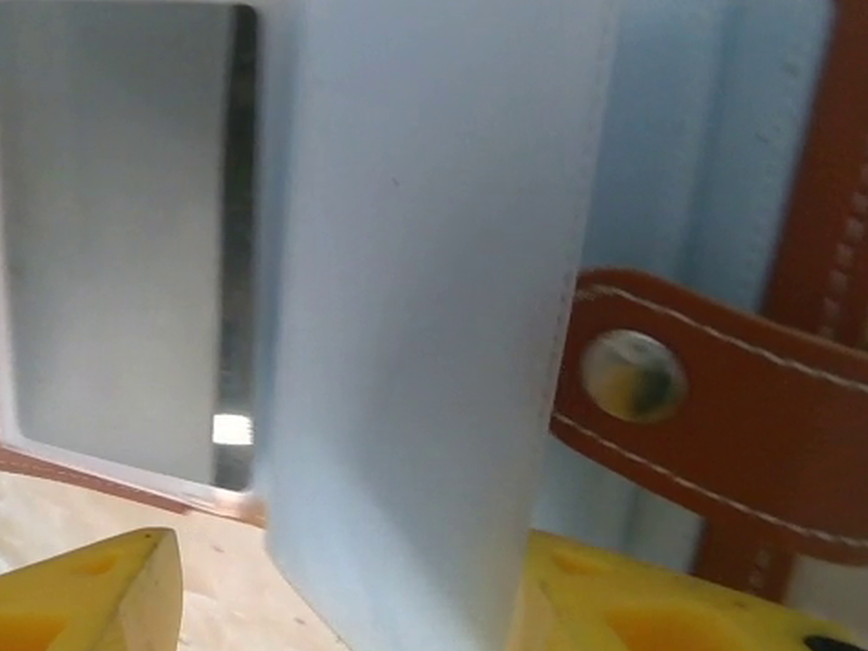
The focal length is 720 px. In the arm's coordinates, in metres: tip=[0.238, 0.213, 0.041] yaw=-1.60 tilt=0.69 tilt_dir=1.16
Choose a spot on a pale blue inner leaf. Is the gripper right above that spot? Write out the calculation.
Pale blue inner leaf: pixel (432, 266)
Spot straight below the gripper: (369, 537)
Gap right in the picture ≈ 0.009 m
Gap up in the picture ≈ 0.038 m
Picture right, in the arm's axes = (cos(yaw), sin(yaw)) = (cos(-1.60), sin(-1.60)) = (-0.029, -1.000)
Picture up, in the arm's axes = (-sin(yaw), cos(yaw)) = (1.000, -0.029)
Move = gap right × picture right + gap up × picture up = 0.009 × (-0.029, -1.000) + 0.038 × (1.000, -0.029) = (0.038, -0.010) m
Target = tip + move = (0.238, 0.213) + (0.038, -0.010) = (0.276, 0.203) m
Length of the move = √(0.038² + (-0.010)²) = 0.039 m
Lined up (within 0.02 m)? 0.039 ≥ 0.02, so no
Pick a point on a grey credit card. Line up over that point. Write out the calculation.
Grey credit card: pixel (103, 211)
Spot straight below the gripper: (369, 537)
Gap right in the picture ≈ -0.059 m
Gap up in the picture ≈ 0.041 m
Picture right, in the arm's axes = (cos(yaw), sin(yaw)) = (cos(-1.60), sin(-1.60)) = (-0.029, -1.000)
Picture up, in the arm's axes = (-sin(yaw), cos(yaw)) = (1.000, -0.029)
Move = gap right × picture right + gap up × picture up = -0.059 × (-0.029, -1.000) + 0.041 × (1.000, -0.029) = (0.043, 0.058) m
Target = tip + move = (0.238, 0.213) + (0.043, 0.058) = (0.281, 0.271) m
Length of the move = √(0.043² + 0.058²) = 0.072 m
Lined up already (within 0.02 m)? 0.072 ≥ 0.02, so no
